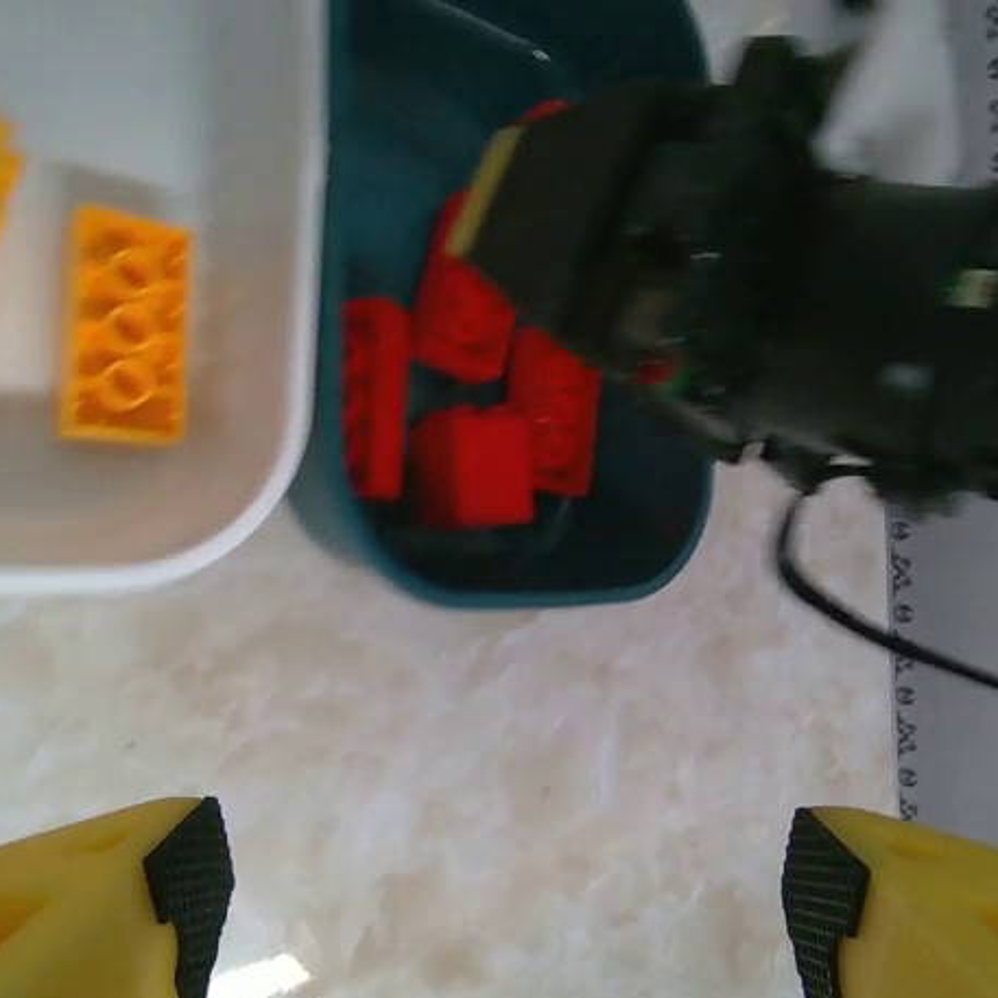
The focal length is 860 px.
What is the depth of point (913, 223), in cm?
15.7
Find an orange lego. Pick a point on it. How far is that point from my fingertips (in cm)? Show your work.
Where the fingertips would meet: pixel (508, 844), depth ≈ 9.4 cm
Orange lego: pixel (129, 263), depth ≈ 24.4 cm
Forward = object depth - fingertip depth = 24.4 - 9.4 = 15.0 cm
Right of the fingertips ≈ -10.7 cm
Down from the fingertips ≈ -11.1 cm
Straight-line distance = √(forward² + right² + down²) = √(15.0² + (-10.7)² + (-11.1)²) = 21.5 cm
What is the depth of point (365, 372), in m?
0.280
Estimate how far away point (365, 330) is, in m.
0.279
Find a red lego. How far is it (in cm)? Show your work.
Location: (468, 453)
Edges: (468, 406), (475, 526)
Span in the image = √((475 - 468)² + (526 - 406)²) = 120 px
Actual span ≈ 4.3 cm
Distance = focal length × actual span / span in the image = 860 × 4.3 / 120 = 30.8 cm
